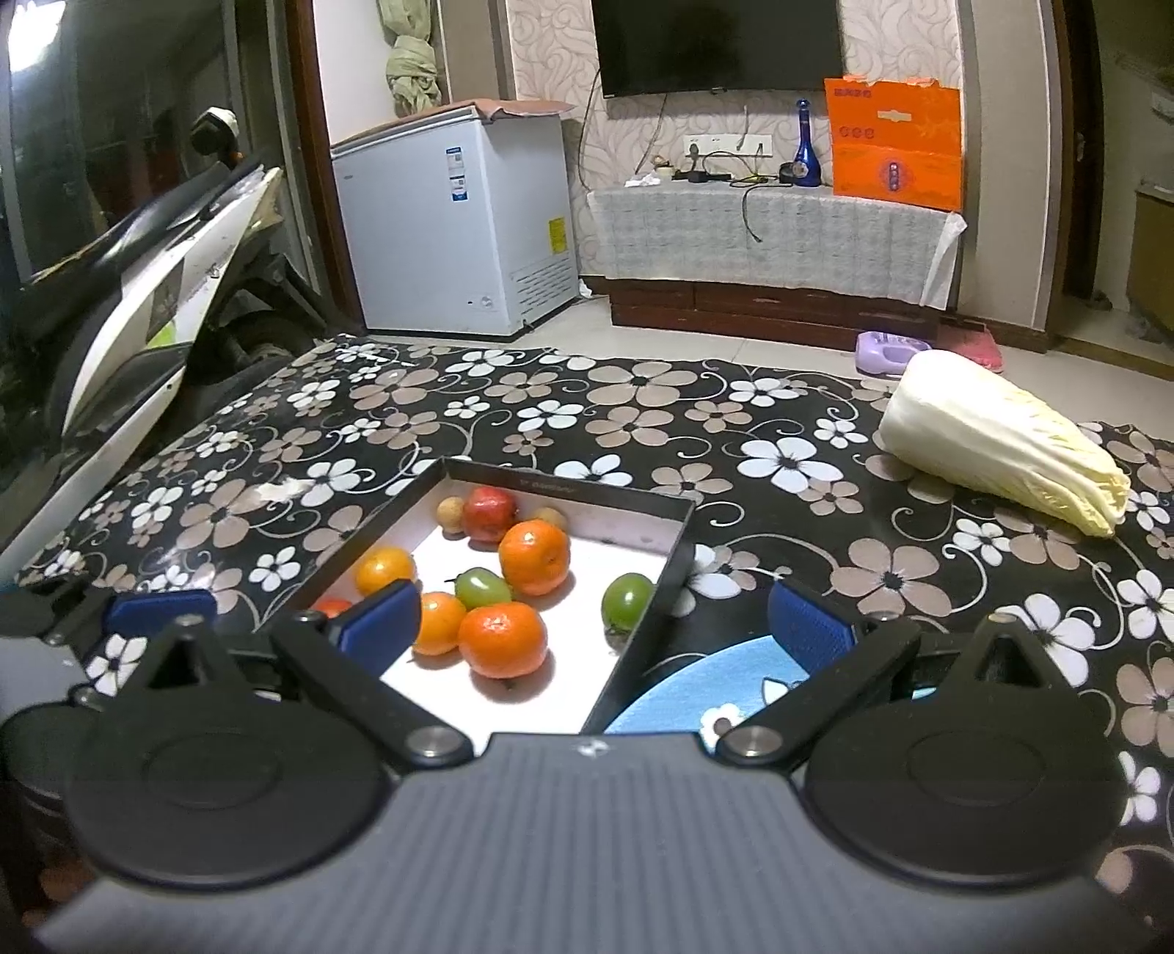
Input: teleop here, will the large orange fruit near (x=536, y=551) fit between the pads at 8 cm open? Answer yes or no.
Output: yes
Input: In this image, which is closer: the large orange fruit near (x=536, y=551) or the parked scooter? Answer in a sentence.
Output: The closer one is the large orange fruit.
